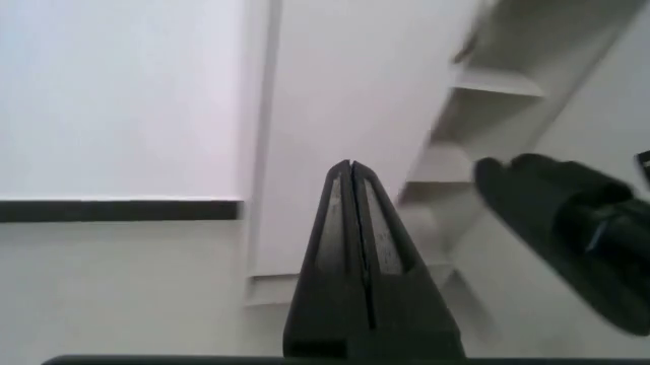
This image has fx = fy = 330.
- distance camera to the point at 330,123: 16.7 inches
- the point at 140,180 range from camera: 26.7 inches
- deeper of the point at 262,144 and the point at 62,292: the point at 62,292
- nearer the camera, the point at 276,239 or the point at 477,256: the point at 276,239
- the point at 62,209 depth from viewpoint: 26.0 inches
